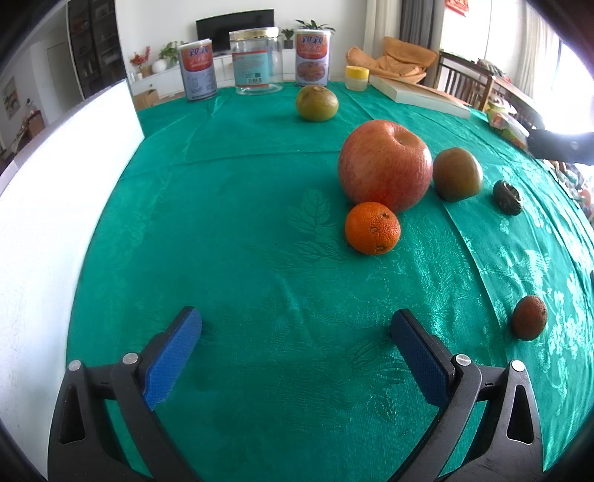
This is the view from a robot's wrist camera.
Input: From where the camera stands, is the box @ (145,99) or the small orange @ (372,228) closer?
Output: The small orange.
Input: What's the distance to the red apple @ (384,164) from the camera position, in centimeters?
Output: About 12.2 cm.
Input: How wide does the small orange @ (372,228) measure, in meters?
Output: About 0.033 m.
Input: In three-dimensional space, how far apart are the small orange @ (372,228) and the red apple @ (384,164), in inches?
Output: About 1.6 in.
